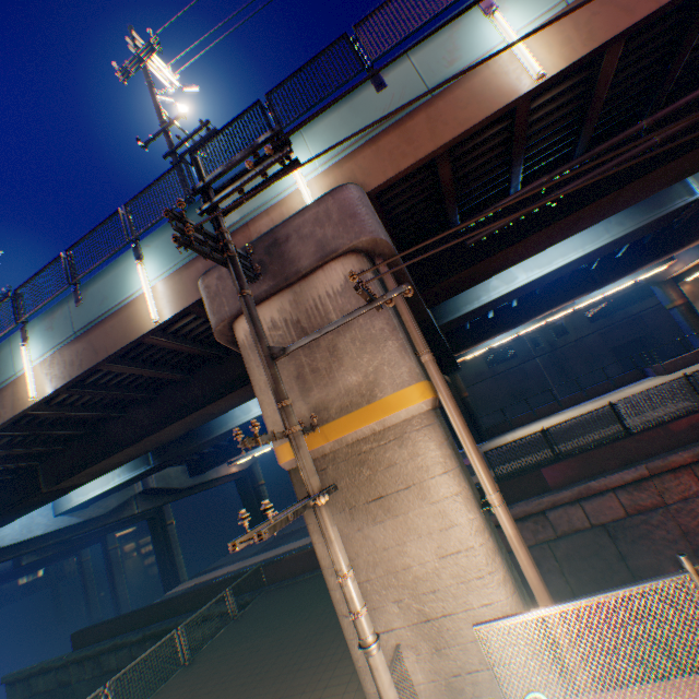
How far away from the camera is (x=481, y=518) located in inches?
222

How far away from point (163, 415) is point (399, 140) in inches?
477

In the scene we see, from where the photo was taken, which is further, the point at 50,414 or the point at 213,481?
the point at 213,481

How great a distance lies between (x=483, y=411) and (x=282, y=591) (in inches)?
1397

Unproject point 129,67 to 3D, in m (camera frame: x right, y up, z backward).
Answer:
(-7.28, 9.33, -11.55)

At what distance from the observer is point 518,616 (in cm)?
372

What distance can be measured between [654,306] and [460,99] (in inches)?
1801

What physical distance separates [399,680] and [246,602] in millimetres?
13685

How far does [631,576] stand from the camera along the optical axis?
11867 millimetres

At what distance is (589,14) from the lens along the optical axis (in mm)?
6500

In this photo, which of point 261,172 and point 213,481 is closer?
point 261,172

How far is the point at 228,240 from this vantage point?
18.4ft

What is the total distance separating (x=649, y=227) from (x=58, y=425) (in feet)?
80.0

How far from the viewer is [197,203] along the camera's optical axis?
9188 mm

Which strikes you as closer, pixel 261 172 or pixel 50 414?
pixel 261 172

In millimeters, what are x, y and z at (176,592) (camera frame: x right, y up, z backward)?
(-12035, -16894, -24297)

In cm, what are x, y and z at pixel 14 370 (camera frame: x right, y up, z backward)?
(-1048, -67, -1094)

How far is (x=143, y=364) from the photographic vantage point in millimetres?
11320

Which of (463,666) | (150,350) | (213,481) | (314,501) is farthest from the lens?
(213,481)

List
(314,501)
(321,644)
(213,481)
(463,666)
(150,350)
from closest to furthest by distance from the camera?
(314,501) → (463,666) → (321,644) → (150,350) → (213,481)

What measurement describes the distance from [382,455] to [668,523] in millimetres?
12206

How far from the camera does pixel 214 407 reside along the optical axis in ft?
43.4

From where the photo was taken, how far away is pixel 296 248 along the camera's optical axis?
7055mm
